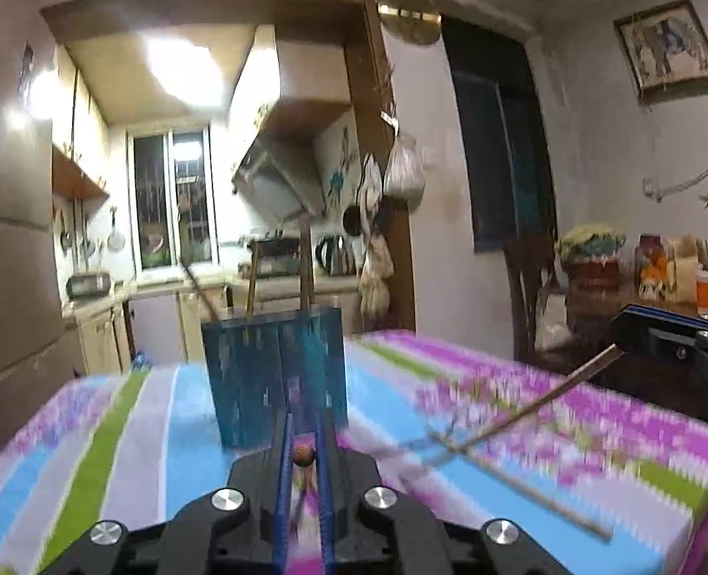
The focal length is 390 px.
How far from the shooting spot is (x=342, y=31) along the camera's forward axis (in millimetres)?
1694

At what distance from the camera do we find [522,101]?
6.716 ft

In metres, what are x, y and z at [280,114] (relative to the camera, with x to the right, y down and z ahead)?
(-0.350, -0.903, 1.863)

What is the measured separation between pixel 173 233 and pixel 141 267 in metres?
0.429

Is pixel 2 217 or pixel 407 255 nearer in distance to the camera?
pixel 2 217

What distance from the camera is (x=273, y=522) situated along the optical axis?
68 millimetres

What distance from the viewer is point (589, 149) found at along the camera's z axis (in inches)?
78.52

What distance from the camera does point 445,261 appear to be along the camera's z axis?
167.6cm

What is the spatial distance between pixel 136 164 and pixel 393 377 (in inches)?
136.57

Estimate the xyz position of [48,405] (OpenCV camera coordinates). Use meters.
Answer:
(-0.518, 0.192, 0.496)

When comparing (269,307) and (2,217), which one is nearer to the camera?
(2,217)

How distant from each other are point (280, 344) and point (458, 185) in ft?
4.994

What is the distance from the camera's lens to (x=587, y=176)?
81.09 inches

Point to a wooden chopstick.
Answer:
[304,454]

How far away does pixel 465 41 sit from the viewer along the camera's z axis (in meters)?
1.842

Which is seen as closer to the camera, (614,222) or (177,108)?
(614,222)

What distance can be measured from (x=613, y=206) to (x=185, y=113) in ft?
11.210

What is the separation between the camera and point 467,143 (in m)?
1.788

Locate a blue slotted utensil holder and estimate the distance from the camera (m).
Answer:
(275, 379), 0.382 m
